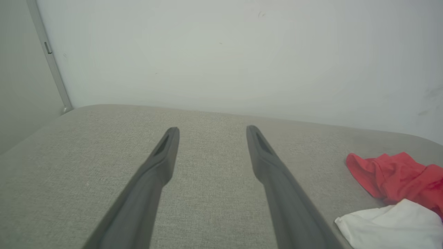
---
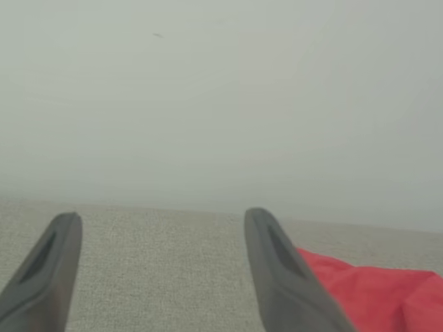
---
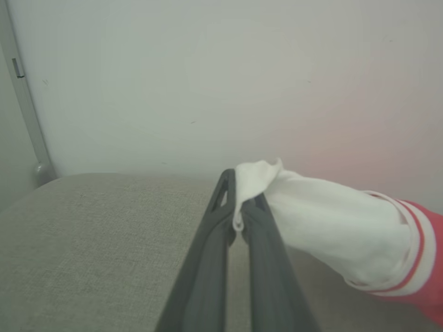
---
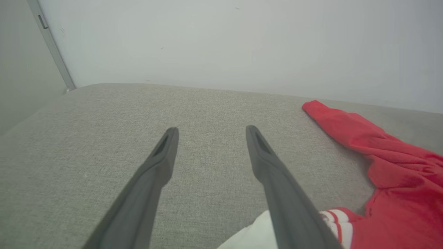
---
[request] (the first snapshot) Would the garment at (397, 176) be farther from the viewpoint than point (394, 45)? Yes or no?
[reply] No
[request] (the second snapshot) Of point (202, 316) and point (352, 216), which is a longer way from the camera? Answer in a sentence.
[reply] The more distant is point (352, 216).
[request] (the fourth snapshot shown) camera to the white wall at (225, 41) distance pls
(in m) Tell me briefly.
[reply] 0.489 m, roughly.
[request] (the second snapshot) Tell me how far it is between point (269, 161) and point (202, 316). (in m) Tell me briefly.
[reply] Best guess: 0.342 m.
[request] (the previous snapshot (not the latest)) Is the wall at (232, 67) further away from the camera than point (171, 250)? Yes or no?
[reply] Yes
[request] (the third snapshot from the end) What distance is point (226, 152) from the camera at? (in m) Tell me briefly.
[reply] Roughly 0.588 m.
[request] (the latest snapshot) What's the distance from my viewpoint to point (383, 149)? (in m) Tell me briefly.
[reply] Depth: 0.196 m.
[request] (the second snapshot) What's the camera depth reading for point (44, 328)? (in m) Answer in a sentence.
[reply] It's 0.072 m away.
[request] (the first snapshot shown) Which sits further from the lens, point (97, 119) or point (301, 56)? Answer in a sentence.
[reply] It would be point (301, 56).
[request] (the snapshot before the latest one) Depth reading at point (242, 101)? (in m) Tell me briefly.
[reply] Roughly 0.439 m.
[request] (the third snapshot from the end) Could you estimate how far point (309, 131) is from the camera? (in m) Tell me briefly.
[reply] Looks like 0.592 m.
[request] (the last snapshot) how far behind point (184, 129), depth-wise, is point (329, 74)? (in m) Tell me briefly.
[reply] by 0.265 m
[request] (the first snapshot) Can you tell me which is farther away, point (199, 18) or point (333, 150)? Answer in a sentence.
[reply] Point (199, 18) is further.
